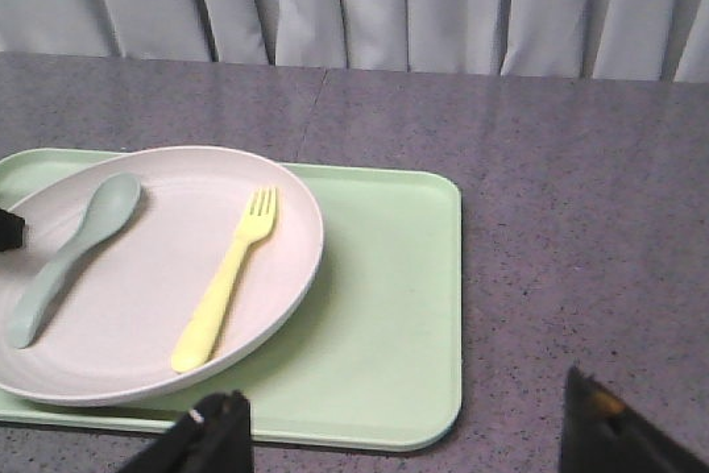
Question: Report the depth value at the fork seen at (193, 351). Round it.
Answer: 39cm

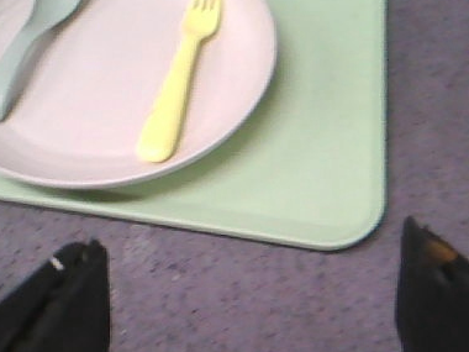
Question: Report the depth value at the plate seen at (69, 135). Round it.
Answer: 38cm

